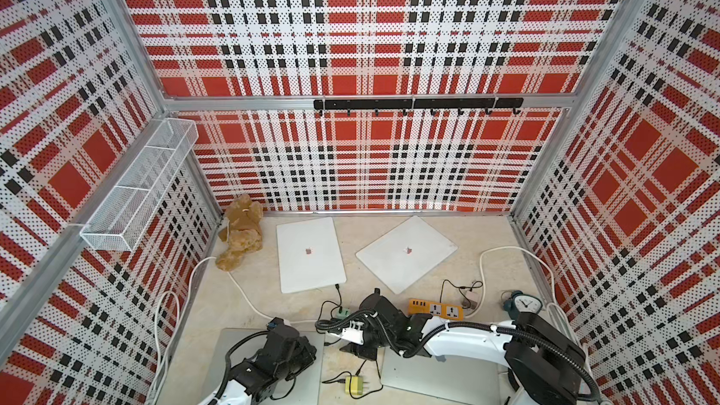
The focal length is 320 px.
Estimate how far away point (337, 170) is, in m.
1.142
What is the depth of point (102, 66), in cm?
71.4
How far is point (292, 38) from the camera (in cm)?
79.6
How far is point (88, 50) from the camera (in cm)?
67.6
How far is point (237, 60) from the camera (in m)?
0.836
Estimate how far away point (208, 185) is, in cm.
115.4
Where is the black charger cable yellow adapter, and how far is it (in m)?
(354, 385), 0.809 m
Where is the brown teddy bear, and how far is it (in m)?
(242, 233), 0.971 m
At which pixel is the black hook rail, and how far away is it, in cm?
(432, 105), 90.6 cm
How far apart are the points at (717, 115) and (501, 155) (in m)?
0.537
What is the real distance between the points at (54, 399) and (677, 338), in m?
1.245
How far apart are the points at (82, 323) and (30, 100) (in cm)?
43.0
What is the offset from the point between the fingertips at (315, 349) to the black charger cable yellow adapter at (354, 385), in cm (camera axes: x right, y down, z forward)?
10.7, 7.4, -5.5
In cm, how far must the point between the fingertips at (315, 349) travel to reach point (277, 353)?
22.7
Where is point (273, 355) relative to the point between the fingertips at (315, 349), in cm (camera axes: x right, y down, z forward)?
-5.8, -5.8, -21.3
